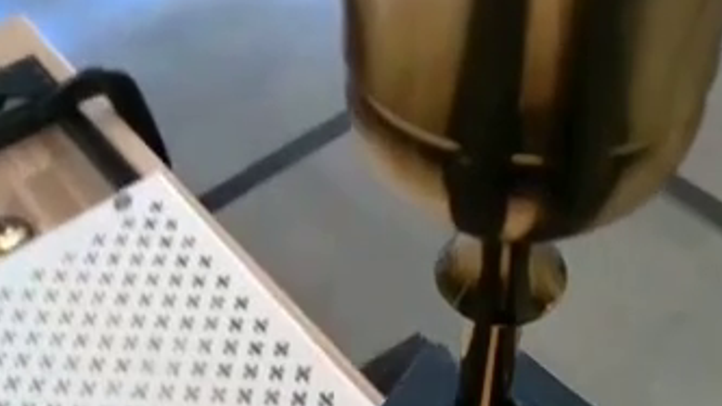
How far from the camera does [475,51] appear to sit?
6.5 cm

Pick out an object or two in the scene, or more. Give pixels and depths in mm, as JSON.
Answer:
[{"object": "cup", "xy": [530, 31], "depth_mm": 62}]

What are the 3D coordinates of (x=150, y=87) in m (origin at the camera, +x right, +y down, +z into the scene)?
(-0.590, -0.320, 2.071)

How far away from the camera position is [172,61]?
2151mm

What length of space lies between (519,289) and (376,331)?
138.3cm

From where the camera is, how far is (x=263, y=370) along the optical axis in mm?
293

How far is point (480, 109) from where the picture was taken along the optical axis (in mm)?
68

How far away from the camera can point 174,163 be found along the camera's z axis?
6.067 feet

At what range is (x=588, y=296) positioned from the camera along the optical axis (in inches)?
56.68

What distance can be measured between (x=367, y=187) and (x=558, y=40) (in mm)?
1662

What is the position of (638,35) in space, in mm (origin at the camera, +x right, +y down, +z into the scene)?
(25, -15, 62)

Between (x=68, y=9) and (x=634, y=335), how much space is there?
201.2 centimetres

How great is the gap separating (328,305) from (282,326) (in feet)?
3.946

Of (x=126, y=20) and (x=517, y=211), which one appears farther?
(x=126, y=20)

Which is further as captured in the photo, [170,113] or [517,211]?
[170,113]

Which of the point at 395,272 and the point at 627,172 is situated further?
the point at 395,272

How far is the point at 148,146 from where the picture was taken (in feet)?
2.132

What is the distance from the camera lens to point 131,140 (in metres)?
0.602
